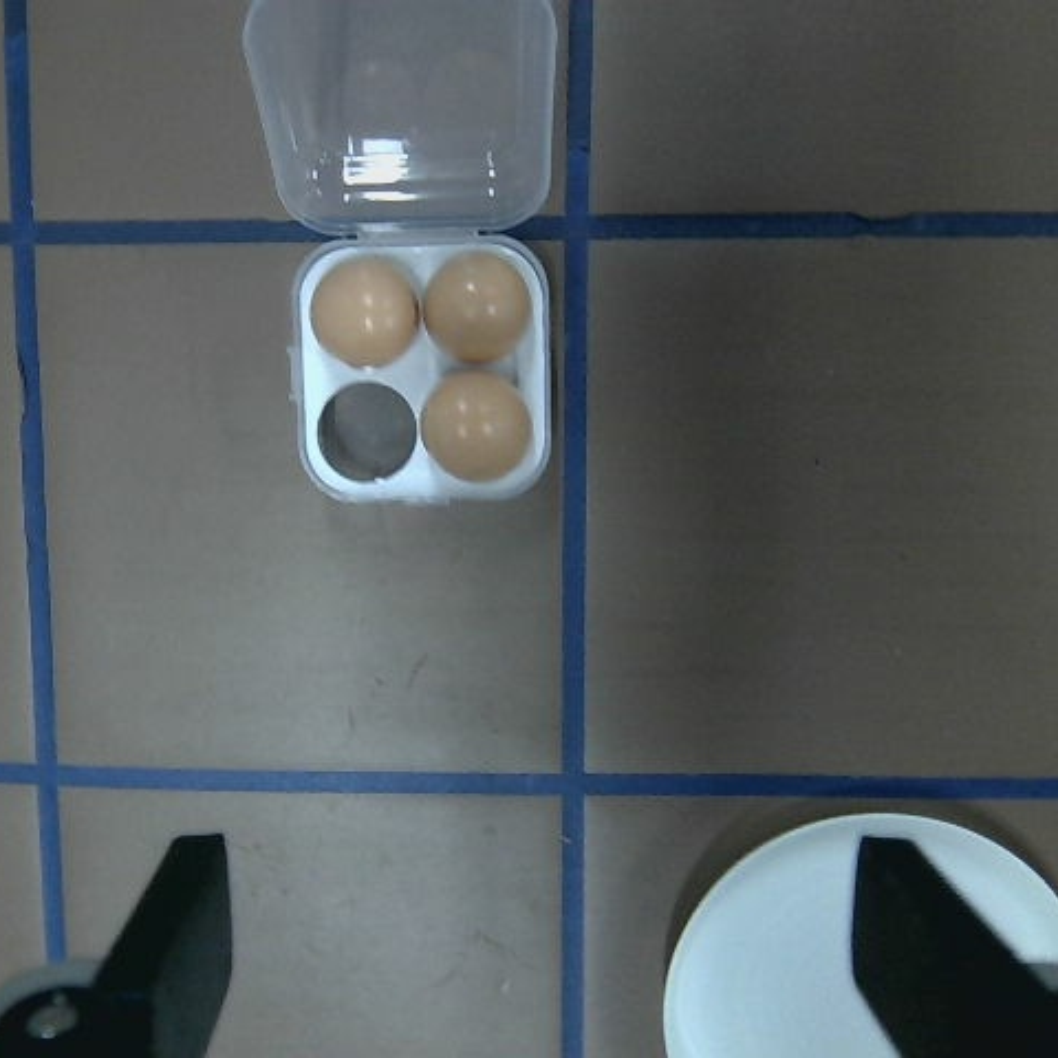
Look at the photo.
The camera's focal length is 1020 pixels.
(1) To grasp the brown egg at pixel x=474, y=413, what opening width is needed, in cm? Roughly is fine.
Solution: 4
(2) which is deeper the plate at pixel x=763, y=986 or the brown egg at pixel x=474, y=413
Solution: plate
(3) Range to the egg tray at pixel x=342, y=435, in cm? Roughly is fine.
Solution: 41
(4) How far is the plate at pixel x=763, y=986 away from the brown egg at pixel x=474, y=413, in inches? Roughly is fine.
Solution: 11
